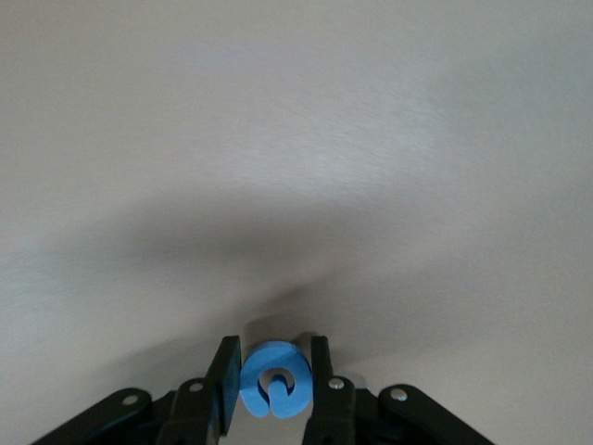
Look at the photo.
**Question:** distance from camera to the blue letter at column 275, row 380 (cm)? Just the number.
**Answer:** 14.8

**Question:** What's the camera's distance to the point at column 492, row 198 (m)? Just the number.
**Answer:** 0.156

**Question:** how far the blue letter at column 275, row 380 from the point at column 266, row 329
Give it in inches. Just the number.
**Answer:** 0.8

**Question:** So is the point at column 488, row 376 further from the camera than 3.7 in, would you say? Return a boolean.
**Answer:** True

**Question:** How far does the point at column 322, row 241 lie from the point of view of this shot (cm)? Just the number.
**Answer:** 15.6

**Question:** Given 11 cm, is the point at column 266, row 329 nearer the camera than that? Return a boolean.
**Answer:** False

